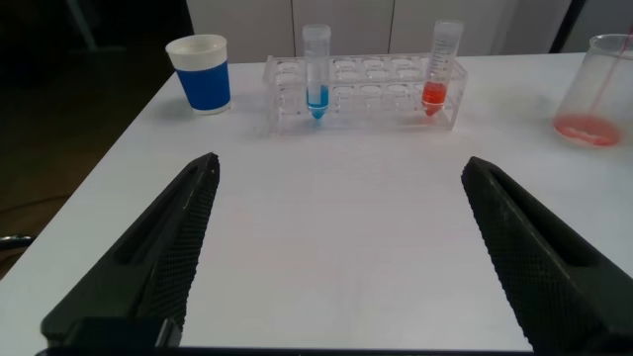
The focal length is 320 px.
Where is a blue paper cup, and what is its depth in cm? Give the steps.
Pixel: (212, 92)
Opposite edges: (195, 36), (200, 114)
Span in pixels = √((200 - 195)² + (114 - 36)²) = 78 px
Physical span ≈ 10.8 cm
Depth = focal length · physical span / span in pixels = 320 · 10.8 / 78 = 44.3 cm
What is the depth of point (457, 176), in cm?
34.3
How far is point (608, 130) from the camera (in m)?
0.36
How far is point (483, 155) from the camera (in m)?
0.37
